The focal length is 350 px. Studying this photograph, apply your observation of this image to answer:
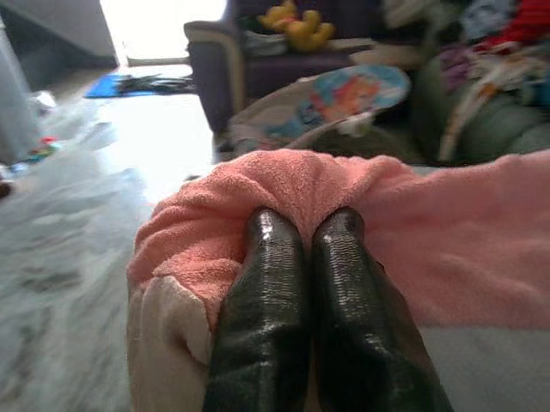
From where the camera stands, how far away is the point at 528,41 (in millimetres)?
1000

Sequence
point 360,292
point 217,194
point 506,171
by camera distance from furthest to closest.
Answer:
1. point 506,171
2. point 217,194
3. point 360,292

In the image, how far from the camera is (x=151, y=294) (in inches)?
3.39

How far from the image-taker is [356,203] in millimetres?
107

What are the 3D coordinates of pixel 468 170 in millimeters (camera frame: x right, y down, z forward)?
(66, -13, 123)

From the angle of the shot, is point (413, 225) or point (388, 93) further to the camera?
point (388, 93)

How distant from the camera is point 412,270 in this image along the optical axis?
0.111m

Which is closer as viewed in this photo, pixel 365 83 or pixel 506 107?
pixel 506 107

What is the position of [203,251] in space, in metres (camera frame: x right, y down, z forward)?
(-0.021, 0.012, 0.094)

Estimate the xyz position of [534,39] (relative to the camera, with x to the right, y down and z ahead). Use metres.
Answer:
(0.718, -0.477, 0.991)

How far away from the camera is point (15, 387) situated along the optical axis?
2.763 ft

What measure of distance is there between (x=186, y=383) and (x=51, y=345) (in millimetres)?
1059

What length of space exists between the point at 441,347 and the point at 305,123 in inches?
52.02

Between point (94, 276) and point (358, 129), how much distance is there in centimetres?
93.7

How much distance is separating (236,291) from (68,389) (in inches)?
39.75

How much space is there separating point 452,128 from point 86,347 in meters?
1.202

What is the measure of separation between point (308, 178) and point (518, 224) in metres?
0.077

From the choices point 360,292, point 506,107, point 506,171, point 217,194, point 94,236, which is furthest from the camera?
point 94,236

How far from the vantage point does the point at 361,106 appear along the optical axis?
1.275 meters

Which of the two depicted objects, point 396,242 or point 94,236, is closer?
point 396,242

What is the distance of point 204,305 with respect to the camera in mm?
72

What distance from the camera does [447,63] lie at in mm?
1162

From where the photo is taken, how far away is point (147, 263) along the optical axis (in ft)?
0.327
